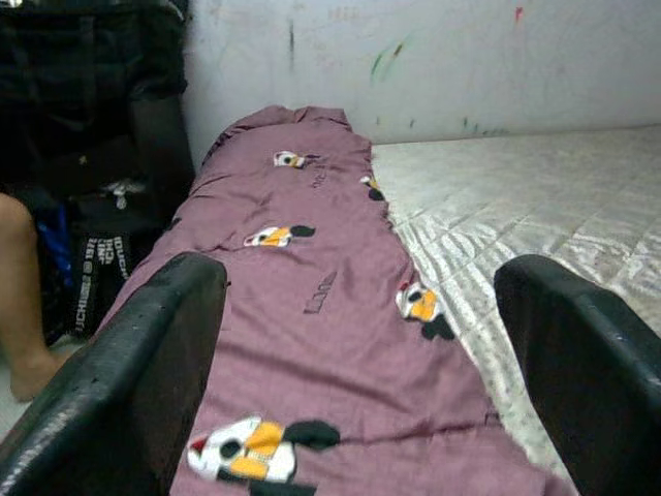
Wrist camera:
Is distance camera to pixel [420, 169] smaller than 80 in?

Yes

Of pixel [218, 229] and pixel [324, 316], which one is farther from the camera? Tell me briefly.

Looking at pixel [324, 316] and pixel [218, 229], the one further back is pixel [218, 229].

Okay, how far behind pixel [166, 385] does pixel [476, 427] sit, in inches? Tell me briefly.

Measured from the camera, pixel [476, 427] sits behind pixel [166, 385] by 12 in.

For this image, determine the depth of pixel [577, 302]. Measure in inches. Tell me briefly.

Pixel [577, 302] sits 3 in from the camera.

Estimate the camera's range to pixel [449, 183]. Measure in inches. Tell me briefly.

Seen from the camera, pixel [449, 183] lies at a depth of 42 in.

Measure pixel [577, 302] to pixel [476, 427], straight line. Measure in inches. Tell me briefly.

In the real scene, pixel [577, 302] and pixel [476, 427] are separated by 14 in, point to point.

